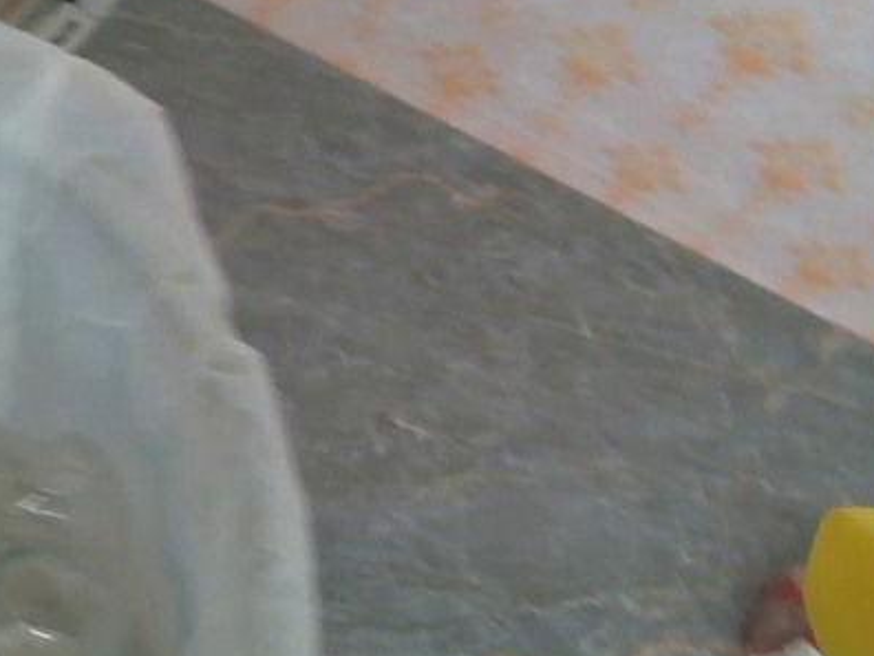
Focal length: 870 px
How far left or right of the fingertips is the white bag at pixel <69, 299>?
Options: left 3.0 in | right 3.0 in
left 3.0 in
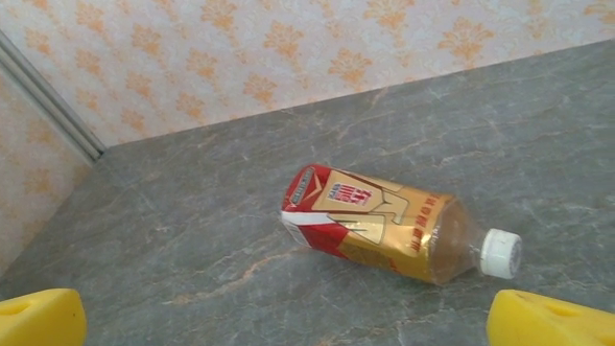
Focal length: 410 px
How far left or right of the fingertips is the white cap?
Options: left 5.4 in | right 5.4 in
right 5.4 in
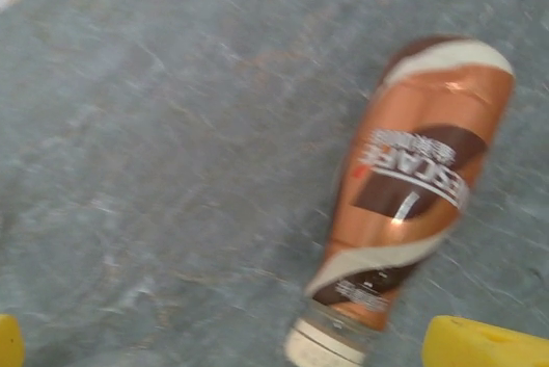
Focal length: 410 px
How far left or right of the fingertips is the brown bottle at pixel <422, 138>?
Options: right 3.3 in | left 3.3 in
right 3.3 in
